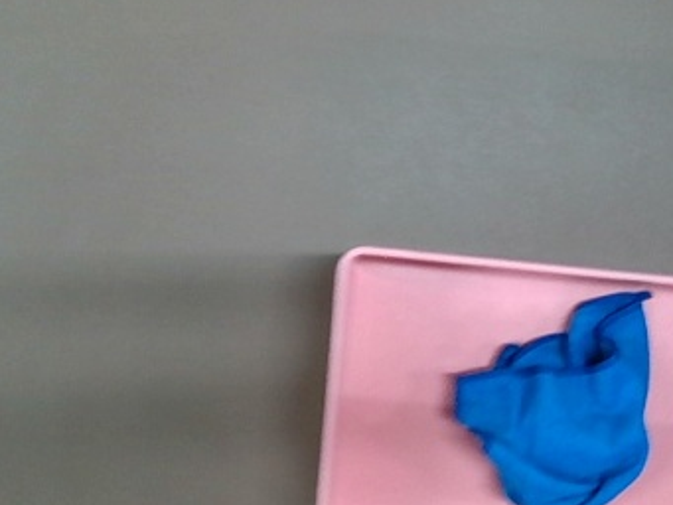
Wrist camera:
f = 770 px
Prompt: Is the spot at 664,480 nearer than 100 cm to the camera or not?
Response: yes

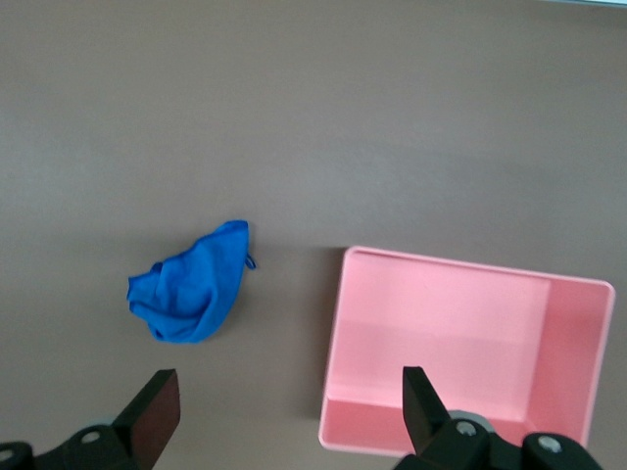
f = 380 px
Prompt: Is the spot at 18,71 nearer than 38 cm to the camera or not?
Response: no

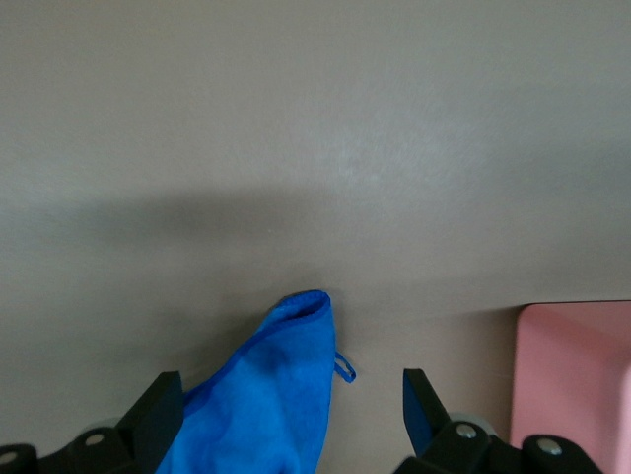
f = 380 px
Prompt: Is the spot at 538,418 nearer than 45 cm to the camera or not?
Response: yes

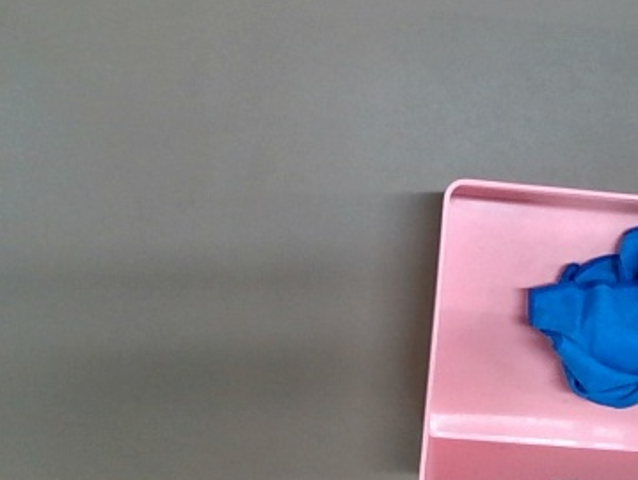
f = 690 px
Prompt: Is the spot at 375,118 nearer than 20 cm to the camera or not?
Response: no

